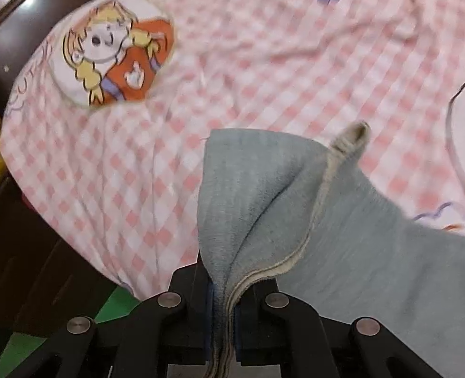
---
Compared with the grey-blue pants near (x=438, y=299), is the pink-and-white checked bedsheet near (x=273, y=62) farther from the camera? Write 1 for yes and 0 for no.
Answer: 1
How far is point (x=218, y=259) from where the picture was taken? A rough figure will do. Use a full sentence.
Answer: Relative to the camera, point (x=218, y=259) sits at a depth of 100 millimetres.
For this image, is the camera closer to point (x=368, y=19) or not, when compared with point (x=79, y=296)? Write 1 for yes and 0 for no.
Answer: 1
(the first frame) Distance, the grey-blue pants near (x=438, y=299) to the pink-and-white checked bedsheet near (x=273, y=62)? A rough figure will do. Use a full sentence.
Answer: The segment joining the grey-blue pants near (x=438, y=299) and the pink-and-white checked bedsheet near (x=273, y=62) has a length of 346 millimetres.
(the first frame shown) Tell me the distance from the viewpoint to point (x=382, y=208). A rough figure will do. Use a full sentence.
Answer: The z-distance from the camera to point (x=382, y=208) is 225 millimetres.
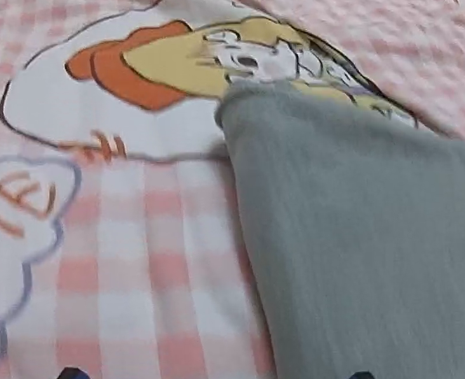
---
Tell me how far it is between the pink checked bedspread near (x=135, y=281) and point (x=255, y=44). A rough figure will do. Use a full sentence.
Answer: Measured point to point, the pink checked bedspread near (x=135, y=281) and point (x=255, y=44) are 267 millimetres apart.
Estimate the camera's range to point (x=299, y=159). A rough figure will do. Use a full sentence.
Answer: Relative to the camera, point (x=299, y=159) sits at a depth of 157 millimetres.
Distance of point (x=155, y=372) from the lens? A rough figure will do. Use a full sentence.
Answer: Measured from the camera, point (x=155, y=372) is 123 millimetres away.
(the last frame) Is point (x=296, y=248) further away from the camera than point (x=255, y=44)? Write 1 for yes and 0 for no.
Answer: 0
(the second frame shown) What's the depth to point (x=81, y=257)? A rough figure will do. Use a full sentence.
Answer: Point (x=81, y=257) is at a depth of 145 millimetres.
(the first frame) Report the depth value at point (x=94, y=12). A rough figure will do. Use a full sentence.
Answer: By my estimate, point (x=94, y=12) is 446 millimetres from the camera.
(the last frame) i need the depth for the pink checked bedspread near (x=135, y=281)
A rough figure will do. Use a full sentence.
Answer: The z-distance from the camera to the pink checked bedspread near (x=135, y=281) is 141 millimetres.
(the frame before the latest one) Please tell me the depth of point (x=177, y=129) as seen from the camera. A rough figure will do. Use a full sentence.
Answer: The range from the camera to point (x=177, y=129) is 352 millimetres.
